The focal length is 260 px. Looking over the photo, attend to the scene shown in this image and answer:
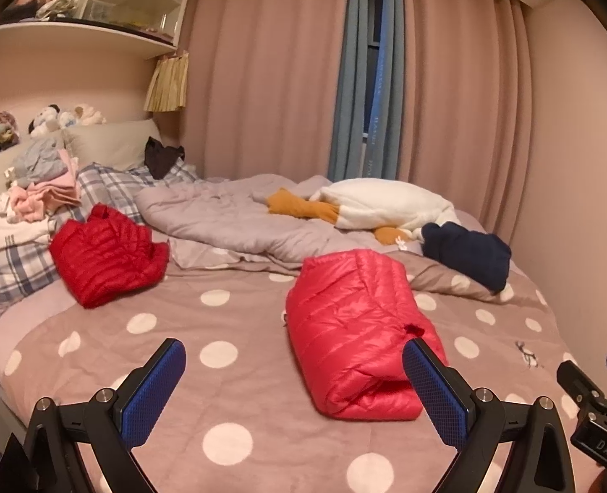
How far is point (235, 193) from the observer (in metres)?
1.163

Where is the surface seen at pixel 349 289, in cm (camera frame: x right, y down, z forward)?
(7.1, 6.6, 39.3)

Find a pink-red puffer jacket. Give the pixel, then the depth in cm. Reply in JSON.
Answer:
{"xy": [354, 330], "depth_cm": 33.5}

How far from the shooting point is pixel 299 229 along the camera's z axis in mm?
751

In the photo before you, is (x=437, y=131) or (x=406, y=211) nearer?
(x=406, y=211)

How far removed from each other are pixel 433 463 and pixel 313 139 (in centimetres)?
143.0

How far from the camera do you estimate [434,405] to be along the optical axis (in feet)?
0.239

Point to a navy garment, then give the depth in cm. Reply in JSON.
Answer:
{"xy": [467, 252], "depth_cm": 64.1}

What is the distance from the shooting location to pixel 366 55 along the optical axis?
1090mm

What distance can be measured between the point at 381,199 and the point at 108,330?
83.1 centimetres

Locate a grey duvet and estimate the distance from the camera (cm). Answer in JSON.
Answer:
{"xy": [221, 221], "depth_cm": 81.9}

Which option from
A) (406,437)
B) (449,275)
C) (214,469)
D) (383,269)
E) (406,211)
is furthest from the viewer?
(406,211)

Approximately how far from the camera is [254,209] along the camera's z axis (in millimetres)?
998

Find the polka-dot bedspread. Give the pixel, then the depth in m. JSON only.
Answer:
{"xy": [221, 380], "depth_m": 0.348}

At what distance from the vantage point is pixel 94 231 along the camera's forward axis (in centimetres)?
51.6

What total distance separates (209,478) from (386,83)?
156.1 centimetres

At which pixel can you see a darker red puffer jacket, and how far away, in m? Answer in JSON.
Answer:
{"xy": [106, 255], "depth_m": 0.500}

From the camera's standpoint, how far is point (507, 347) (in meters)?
0.433

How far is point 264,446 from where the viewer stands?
0.835 ft

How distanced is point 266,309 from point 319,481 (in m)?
0.363

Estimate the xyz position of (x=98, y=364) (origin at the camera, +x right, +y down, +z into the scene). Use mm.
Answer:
(-354, 197, 309)

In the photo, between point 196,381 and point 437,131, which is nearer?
point 196,381
